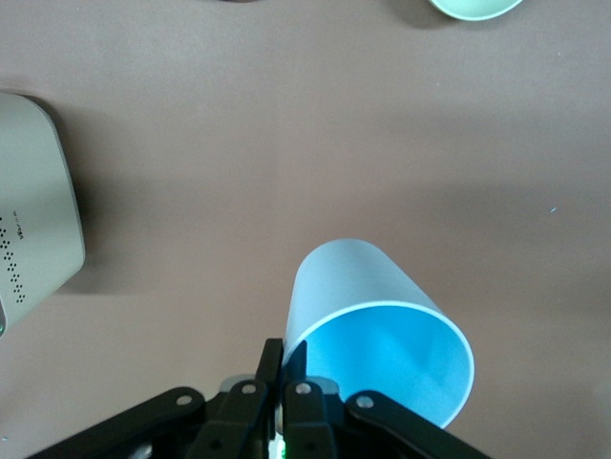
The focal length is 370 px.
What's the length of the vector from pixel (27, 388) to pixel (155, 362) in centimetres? The real-world distance between pixel (27, 388) and pixel (155, 362) is approximately 24.2 cm.
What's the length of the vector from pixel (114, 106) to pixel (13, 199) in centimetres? The real-world distance between pixel (114, 106) and pixel (13, 199) is approximately 15.9 cm.
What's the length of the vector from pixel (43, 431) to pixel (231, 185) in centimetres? The real-world distance between pixel (43, 431) and pixel (231, 185) is approximately 61.7 cm.
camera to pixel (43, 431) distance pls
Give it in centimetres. The z-distance from the camera to pixel (43, 431) is 69.1 cm.
